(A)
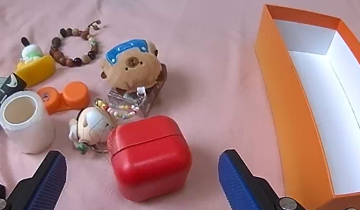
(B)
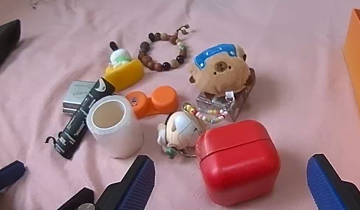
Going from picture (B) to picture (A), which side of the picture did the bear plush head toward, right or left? left
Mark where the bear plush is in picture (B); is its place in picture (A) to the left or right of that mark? left
